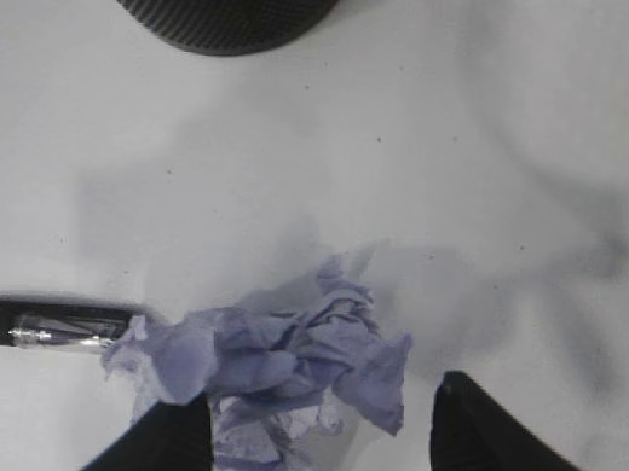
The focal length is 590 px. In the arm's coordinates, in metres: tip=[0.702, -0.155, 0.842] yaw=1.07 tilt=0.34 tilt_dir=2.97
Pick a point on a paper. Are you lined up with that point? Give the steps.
Paper: at (283, 399)
Where the gripper would land: (322, 366)
Error right in the image ≈ -0.009 m
Error up in the image ≈ -0.007 m
Image right, in the arm's axes = (cos(yaw), sin(yaw)) = (cos(1.07), sin(1.07)) = (0.480, 0.877)
Image up, in the arm's axes = (-sin(yaw), cos(yaw)) = (-0.877, 0.480)
Move = error right * image right + error up * image up = -0.009 * (0.480, 0.877) + (-0.007) * (-0.877, 0.480) = (0.002, -0.011) m
New position = tip + move = (0.702, -0.155) + (0.002, -0.011) = (0.704, -0.166) m
Distance to move = sqrt(0.002^2 + (-0.011)^2) = 0.011 m
Lined up (within 0.02 m)? 0.011 < 0.02, so yes
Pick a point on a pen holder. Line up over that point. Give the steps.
Pen holder: at (205, 27)
Where the gripper would land: (322, 366)
Error right in the image ≈ -0.030 m
Error up in the image ≈ 0.082 m
Image right, in the arm's axes = (cos(yaw), sin(yaw)) = (cos(1.07), sin(1.07)) = (0.480, 0.877)
Image up, in the arm's axes = (-sin(yaw), cos(yaw)) = (-0.877, 0.480)
Move = error right * image right + error up * image up = -0.030 * (0.480, 0.877) + 0.082 * (-0.877, 0.480) = (-0.086, 0.013) m
New position = tip + move = (0.702, -0.155) + (-0.086, 0.013) = (0.616, -0.142) m
Distance to move = sqrt((-0.086)^2 + 0.013^2) = 0.087 m
Lined up before moving (within 0.02 m)? 0.087 >= 0.02, so no
